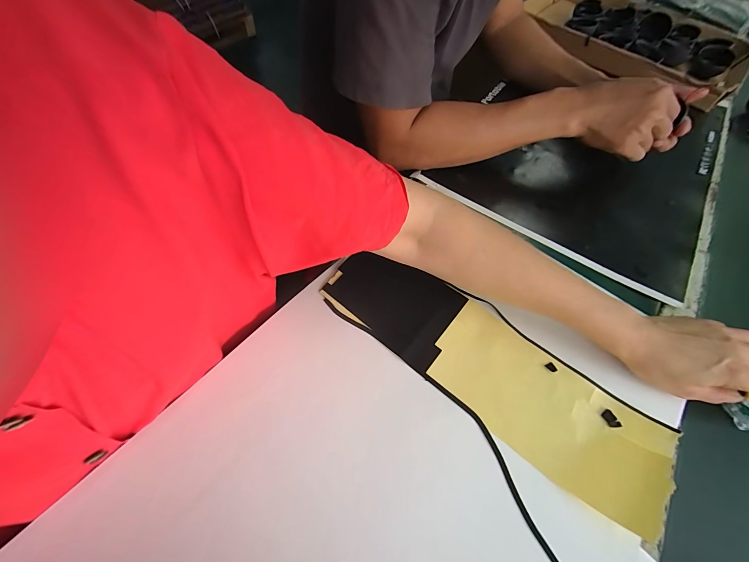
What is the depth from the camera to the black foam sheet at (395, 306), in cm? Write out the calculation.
Edge pixels: (327, 283), (433, 363)
Physical size across the view ≈ 14.7 cm
Size in pixels = √((433 - 327)² + (363 - 283)²) = 133 px
Focal length ≈ 330 px
Distance from the camera = focal length × physical size / size in pixels = 330 × 14.7 / 133 = 36.5 cm
